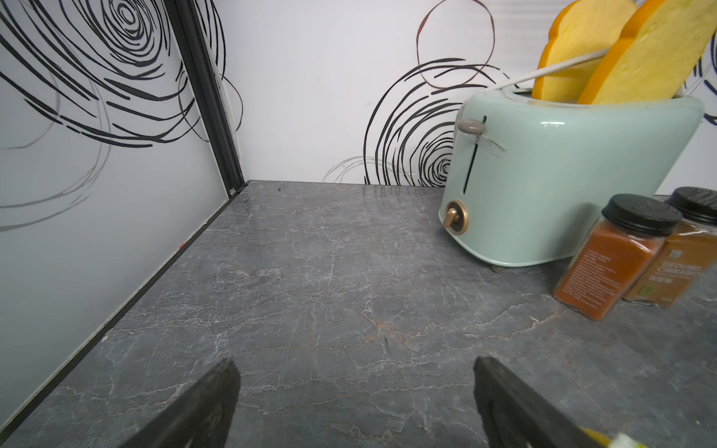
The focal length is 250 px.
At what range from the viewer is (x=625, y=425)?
173 mm

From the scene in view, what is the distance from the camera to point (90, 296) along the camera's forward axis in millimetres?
277

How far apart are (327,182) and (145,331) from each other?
0.358 meters

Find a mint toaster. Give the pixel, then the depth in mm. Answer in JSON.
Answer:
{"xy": [562, 174], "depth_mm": 217}

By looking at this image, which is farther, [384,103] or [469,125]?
[384,103]

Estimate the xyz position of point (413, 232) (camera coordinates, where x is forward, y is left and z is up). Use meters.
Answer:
(0.350, -0.081, -0.009)

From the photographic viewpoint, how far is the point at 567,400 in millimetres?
185

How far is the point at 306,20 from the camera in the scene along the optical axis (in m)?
0.385

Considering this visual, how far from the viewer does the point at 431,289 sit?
269 mm

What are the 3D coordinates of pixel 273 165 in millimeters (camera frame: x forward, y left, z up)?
(509, 168, 116)

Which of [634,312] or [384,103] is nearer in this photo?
[634,312]

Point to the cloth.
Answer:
(594, 442)

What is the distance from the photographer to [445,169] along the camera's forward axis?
0.477 metres

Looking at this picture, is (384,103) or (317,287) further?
(384,103)

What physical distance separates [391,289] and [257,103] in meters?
0.394

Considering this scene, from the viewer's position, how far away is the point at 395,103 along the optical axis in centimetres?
43.1

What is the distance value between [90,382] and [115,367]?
0.017m

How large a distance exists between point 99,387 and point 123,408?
3.2cm

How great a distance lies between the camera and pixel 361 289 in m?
0.271
